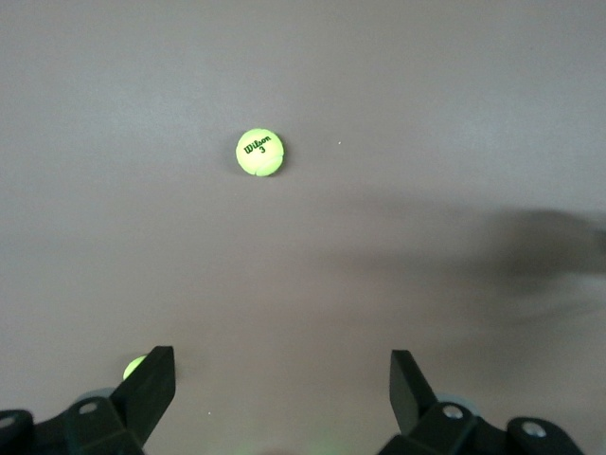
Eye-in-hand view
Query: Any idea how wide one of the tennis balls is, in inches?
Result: Approx. 2.8 inches.
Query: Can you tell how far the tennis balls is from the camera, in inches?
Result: Approx. 20.3 inches.
